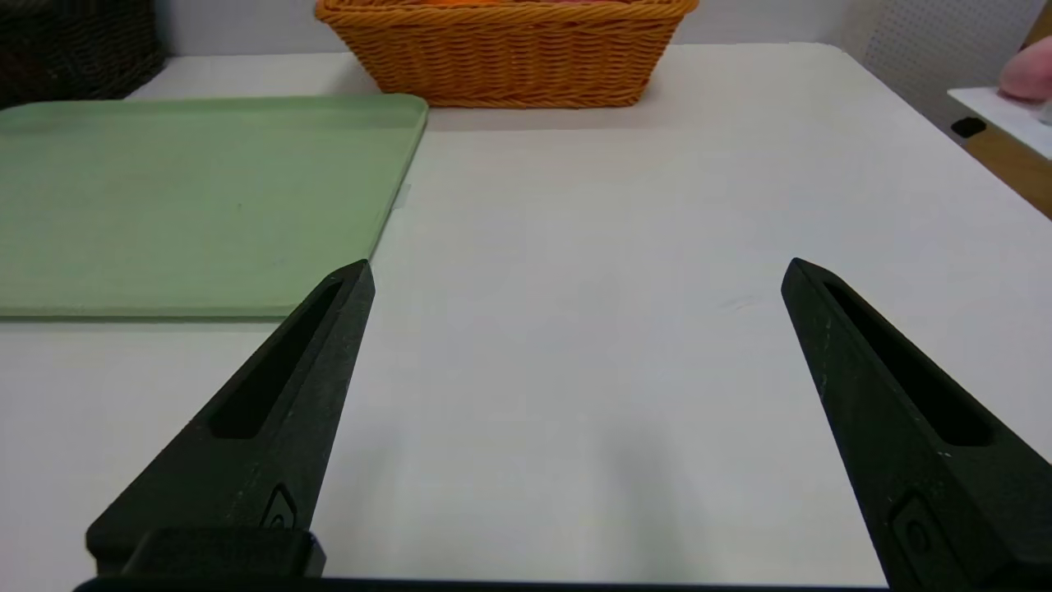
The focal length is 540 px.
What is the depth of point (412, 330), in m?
0.262
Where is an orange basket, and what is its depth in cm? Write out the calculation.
Position in the image: (506, 61)
Endpoints: (355, 54), (662, 54)
Span in pixels = 662 - 355 = 307 px
Physical span ≈ 24.3 cm
Depth = focal length * physical span / span in pixels = 540 * 24.3 / 307 = 42.7 cm
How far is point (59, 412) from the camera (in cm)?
23.0
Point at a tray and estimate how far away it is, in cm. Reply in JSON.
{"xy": [190, 197], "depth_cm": 36.3}
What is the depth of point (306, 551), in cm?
6.2
